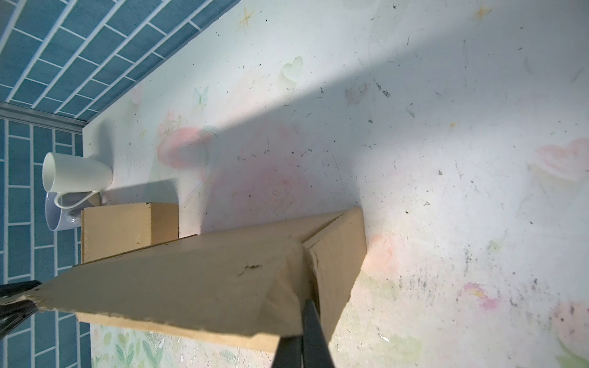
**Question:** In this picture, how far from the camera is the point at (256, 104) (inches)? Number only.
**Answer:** 12.9

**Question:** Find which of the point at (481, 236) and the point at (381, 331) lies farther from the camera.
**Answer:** point at (381, 331)

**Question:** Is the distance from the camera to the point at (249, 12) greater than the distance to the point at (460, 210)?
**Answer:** yes

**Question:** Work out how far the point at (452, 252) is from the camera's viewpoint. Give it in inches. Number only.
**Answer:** 8.2

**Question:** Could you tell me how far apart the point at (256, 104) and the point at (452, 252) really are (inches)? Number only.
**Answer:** 12.3

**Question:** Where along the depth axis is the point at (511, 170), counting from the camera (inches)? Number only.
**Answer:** 7.5

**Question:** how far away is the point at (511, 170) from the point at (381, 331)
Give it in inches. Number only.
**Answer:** 7.9

